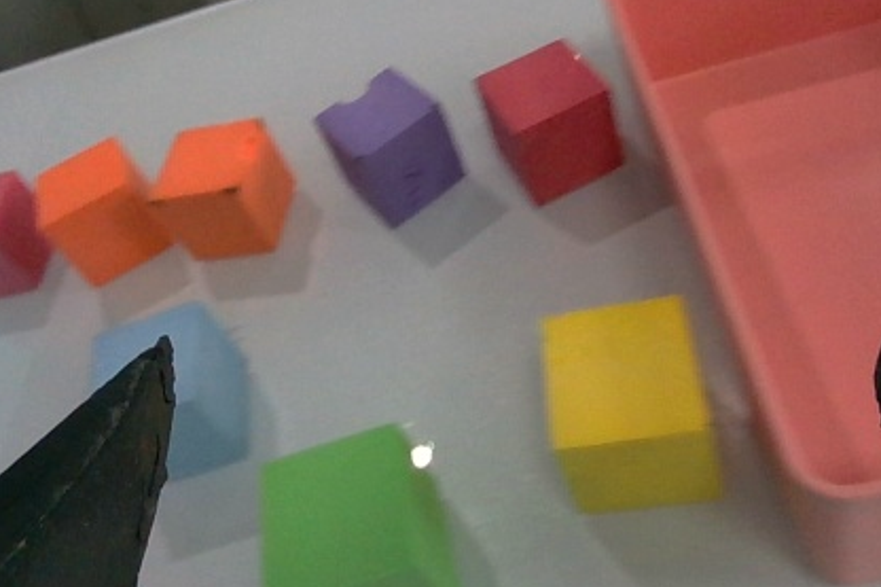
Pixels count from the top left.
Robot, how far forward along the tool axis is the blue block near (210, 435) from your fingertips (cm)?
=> 21.6 cm
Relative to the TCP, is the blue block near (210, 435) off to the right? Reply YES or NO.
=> NO
